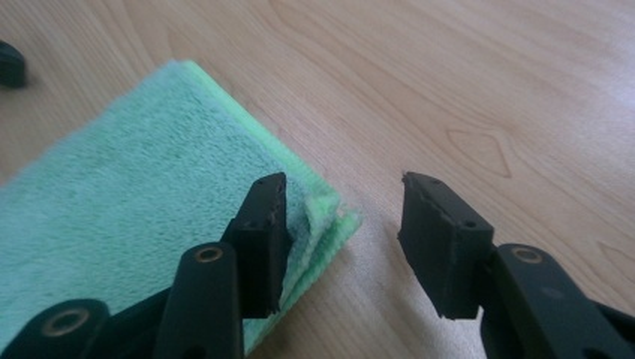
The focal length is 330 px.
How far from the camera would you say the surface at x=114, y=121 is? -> 5.8 in, roughly.
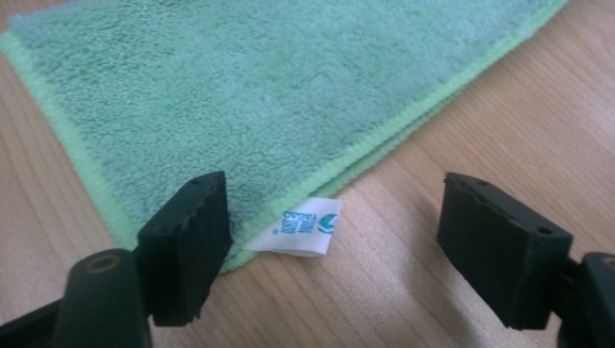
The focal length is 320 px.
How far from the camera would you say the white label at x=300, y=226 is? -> 4.2 in, roughly.
